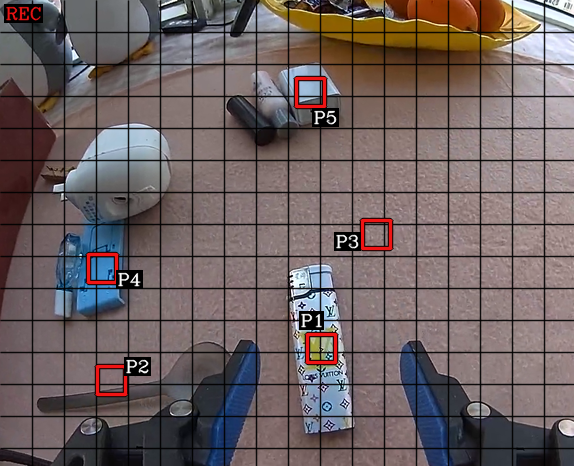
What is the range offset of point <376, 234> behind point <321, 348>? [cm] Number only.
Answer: 3.5
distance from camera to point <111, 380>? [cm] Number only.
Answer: 15.5
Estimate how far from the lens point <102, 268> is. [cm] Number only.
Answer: 18.5
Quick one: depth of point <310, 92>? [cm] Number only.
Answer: 20.9
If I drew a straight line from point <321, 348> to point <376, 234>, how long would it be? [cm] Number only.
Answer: 7.1
